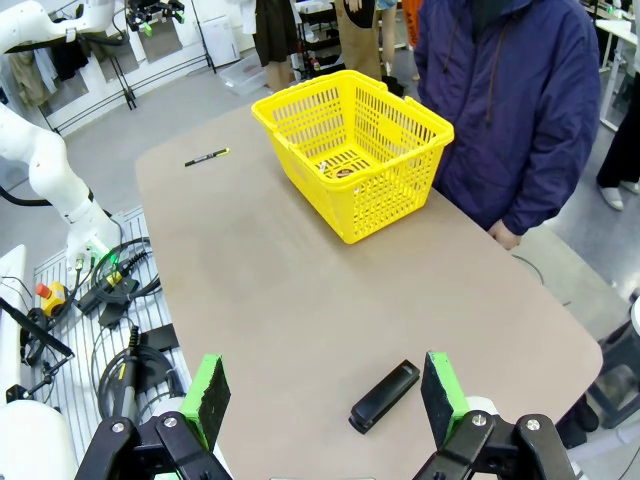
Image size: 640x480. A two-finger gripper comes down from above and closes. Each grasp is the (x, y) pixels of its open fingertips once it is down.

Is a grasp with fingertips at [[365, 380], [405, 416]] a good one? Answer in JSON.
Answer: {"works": true}

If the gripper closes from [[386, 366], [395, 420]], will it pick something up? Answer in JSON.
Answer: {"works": true}

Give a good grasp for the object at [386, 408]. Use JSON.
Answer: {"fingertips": [[370, 385], [399, 411]]}

